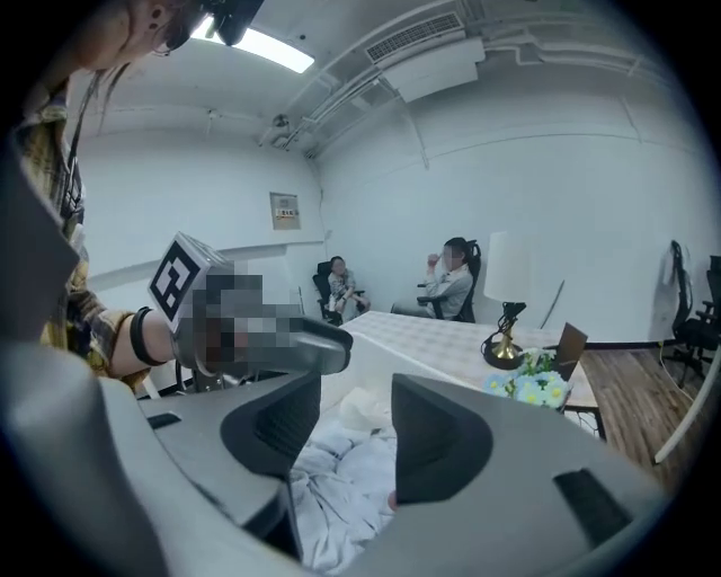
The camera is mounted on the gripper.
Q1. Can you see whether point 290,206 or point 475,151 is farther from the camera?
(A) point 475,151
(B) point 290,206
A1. B

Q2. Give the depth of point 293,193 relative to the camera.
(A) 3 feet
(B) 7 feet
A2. B

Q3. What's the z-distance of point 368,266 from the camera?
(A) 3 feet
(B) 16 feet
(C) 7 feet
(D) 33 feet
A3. C

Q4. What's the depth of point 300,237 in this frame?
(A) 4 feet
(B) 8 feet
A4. B

